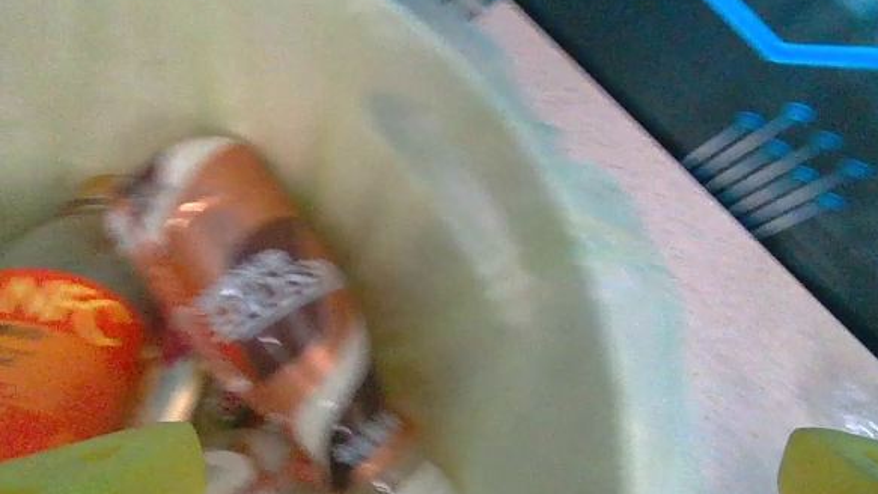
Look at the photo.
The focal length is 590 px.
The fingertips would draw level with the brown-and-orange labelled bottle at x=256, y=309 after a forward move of 9.8 centimetres.
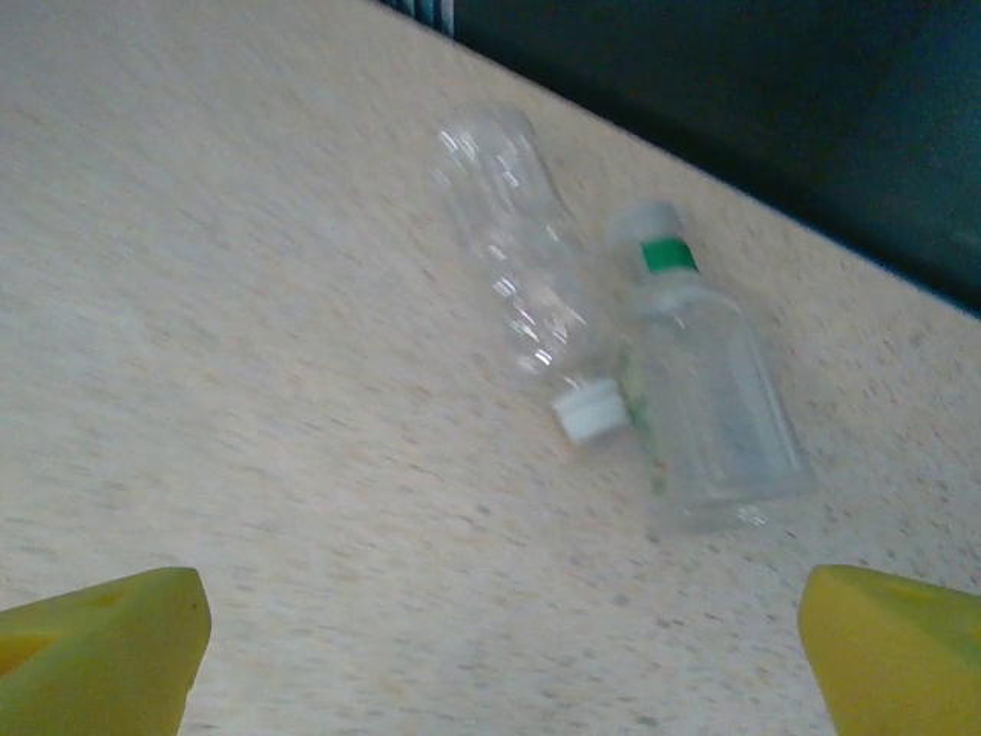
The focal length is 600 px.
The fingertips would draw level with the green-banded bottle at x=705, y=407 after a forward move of 15.0 centimetres.
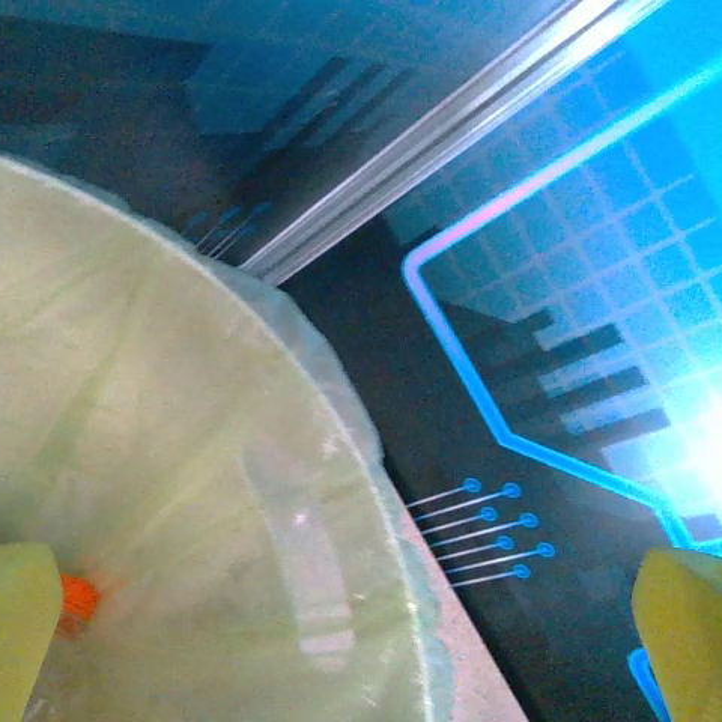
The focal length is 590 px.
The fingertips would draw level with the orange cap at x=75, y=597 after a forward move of 13.6 centimetres.
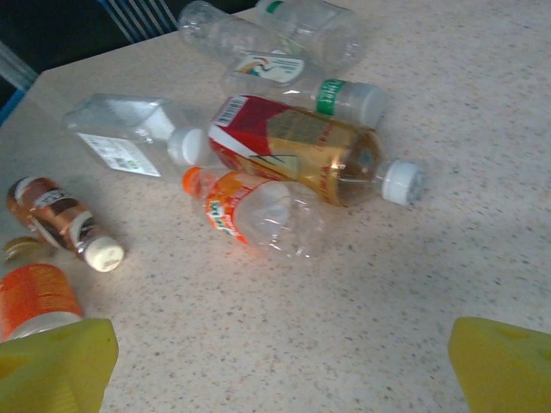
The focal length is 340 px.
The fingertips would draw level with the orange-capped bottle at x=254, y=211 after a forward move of 14.5 centimetres.
